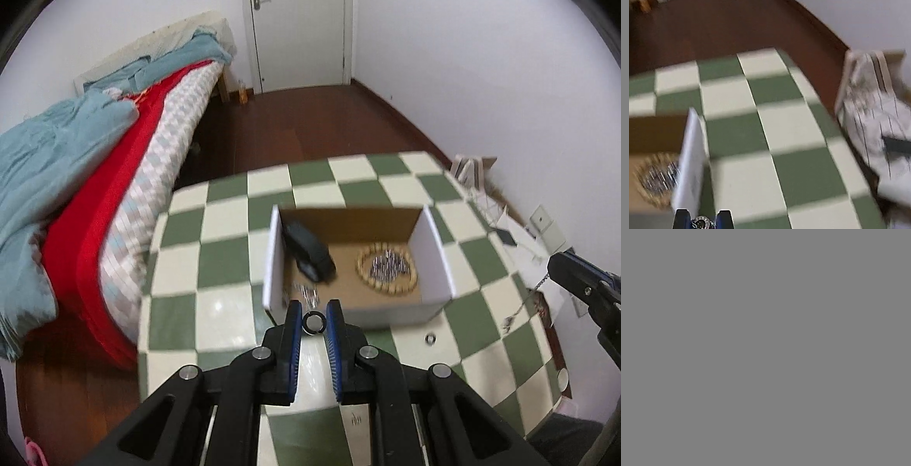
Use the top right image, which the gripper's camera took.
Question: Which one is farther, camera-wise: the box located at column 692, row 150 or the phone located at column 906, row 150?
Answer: The farther one is the phone.

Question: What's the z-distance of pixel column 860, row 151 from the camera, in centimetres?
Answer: Roughly 69.2 cm.

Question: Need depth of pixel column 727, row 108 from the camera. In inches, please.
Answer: Roughly 14.6 in.

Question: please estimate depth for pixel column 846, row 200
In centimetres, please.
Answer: Looks like 27.4 cm.

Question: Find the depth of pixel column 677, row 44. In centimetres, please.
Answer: I'd estimate 138.8 cm.

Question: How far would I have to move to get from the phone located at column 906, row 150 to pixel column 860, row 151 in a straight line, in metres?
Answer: ~0.133 m

